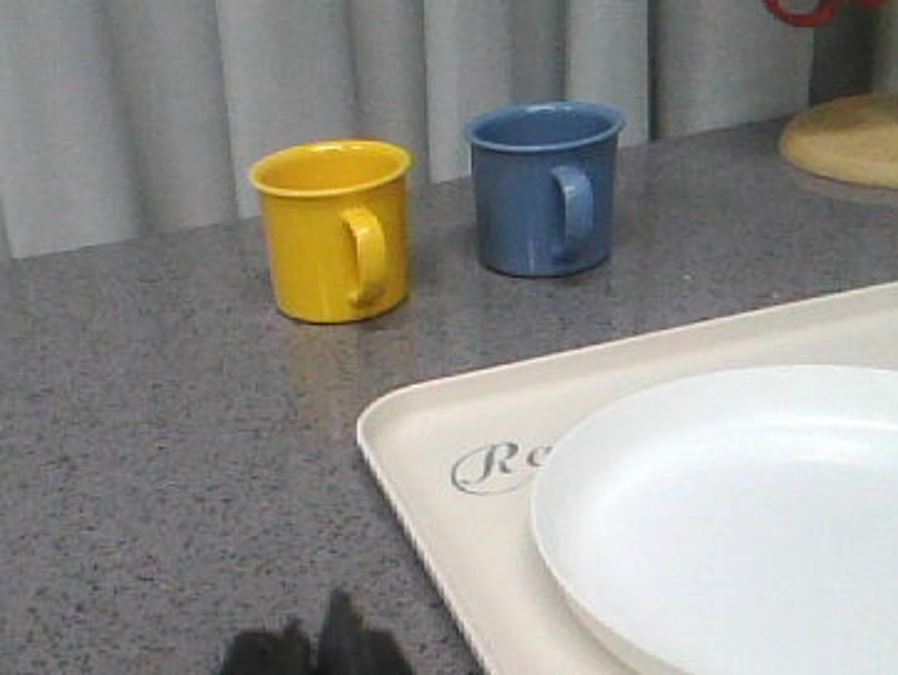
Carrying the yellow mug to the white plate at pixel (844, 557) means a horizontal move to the right in the frame.
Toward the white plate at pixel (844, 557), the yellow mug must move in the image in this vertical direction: down.
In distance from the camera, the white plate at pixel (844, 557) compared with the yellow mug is closer.
